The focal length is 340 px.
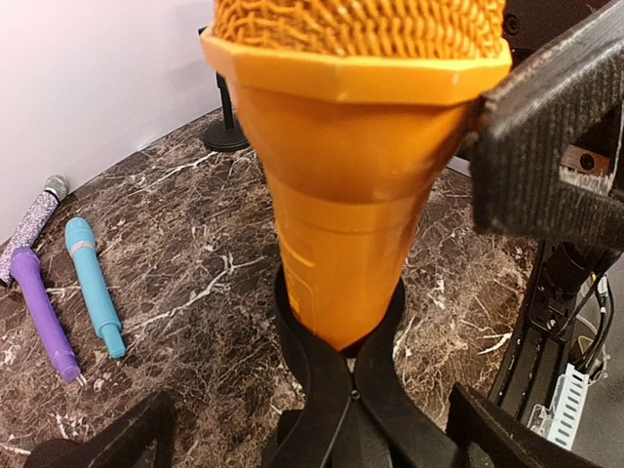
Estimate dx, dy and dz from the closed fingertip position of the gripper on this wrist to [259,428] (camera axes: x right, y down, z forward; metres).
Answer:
(-0.044, 0.126, 0.183)

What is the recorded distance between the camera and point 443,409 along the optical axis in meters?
0.282

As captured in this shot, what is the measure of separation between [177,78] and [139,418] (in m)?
0.706

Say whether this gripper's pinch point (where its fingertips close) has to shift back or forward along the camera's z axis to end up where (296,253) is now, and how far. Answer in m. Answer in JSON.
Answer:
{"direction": "back", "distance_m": 0.019}

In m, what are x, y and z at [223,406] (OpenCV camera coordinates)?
(-0.078, 0.165, 0.290)

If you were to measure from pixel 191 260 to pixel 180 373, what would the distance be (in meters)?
0.153

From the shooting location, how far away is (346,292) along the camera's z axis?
0.258 ft

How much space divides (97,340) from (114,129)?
427 millimetres

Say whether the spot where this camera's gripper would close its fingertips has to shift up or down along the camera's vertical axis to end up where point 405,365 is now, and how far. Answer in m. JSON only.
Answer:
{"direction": "down", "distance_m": 0.080}

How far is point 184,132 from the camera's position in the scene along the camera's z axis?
25.58 inches

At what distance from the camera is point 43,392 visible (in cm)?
27.4

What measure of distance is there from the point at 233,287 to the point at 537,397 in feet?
1.238

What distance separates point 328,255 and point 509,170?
42 mm

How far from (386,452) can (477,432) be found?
0.088 ft

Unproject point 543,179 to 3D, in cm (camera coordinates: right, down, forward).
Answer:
(3.3, -0.8, 3.7)

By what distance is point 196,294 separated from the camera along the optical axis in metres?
0.379

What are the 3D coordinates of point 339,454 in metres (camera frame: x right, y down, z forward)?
(0.009, 0.053, 0.068)

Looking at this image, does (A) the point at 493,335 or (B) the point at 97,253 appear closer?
(A) the point at 493,335

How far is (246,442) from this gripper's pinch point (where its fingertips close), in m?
0.227

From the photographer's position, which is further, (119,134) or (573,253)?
(119,134)

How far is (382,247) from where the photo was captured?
6.8 cm

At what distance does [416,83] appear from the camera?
0.039 meters

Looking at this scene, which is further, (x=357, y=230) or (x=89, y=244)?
(x=89, y=244)

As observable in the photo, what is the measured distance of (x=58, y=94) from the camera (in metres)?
0.436

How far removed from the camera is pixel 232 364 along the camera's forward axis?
32.1cm

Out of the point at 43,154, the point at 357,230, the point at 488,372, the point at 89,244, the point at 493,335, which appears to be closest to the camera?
the point at 357,230

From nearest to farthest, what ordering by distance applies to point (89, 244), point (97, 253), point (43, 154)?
point (89, 244), point (97, 253), point (43, 154)
